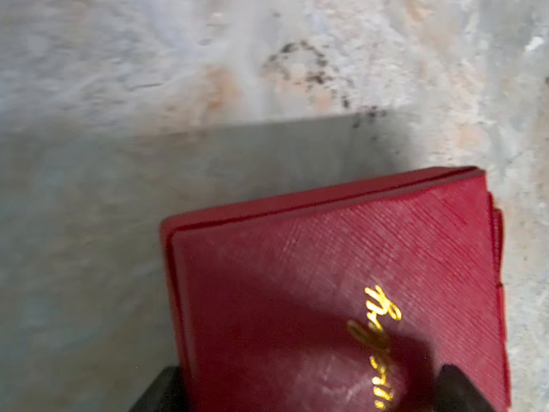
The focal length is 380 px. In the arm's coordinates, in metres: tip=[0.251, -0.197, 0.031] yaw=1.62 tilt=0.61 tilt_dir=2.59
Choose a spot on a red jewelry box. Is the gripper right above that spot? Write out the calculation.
Red jewelry box: at (328, 277)
Where the gripper would land: (306, 379)
Offset right in the picture ≈ 0.002 m
Offset up in the picture ≈ 0.026 m
Picture right, in the arm's axes = (cos(yaw), sin(yaw)) = (cos(1.62), sin(1.62)) = (-0.049, 0.999)
Picture up, in the arm's axes = (-sin(yaw), cos(yaw)) = (-0.999, -0.049)
Move = offset right · picture right + offset up · picture up = 0.002 · (-0.049, 0.999) + 0.026 · (-0.999, -0.049) = (-0.026, 0.001) m
Goal = tip + move = (0.251, -0.197) + (-0.026, 0.001) = (0.225, -0.196) m
Length of the move = √((-0.026)² + 0.001²) = 0.026 m
Lined up (within 0.02 m)? 0.026 ≥ 0.02, so no
